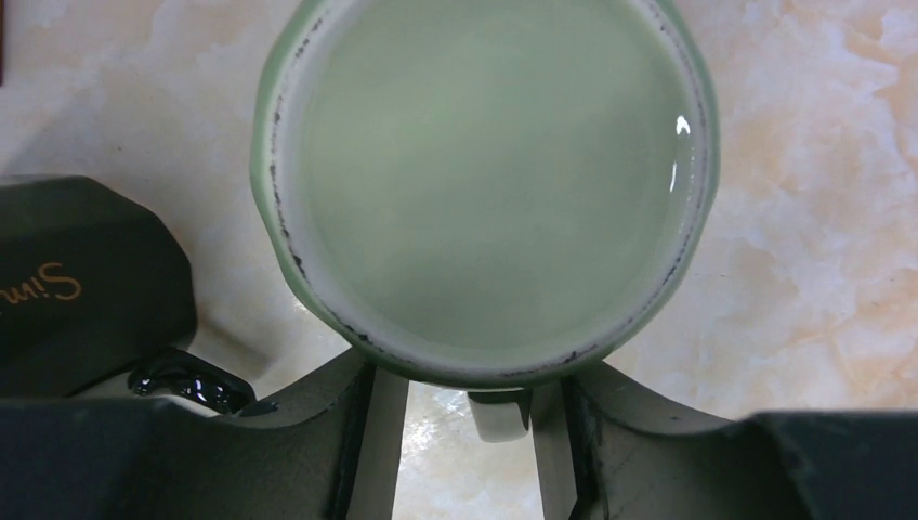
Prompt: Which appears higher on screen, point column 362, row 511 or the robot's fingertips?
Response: the robot's fingertips

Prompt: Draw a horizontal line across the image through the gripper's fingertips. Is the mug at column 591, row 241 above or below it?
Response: above

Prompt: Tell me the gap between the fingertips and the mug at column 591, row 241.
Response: about 7.5 centimetres

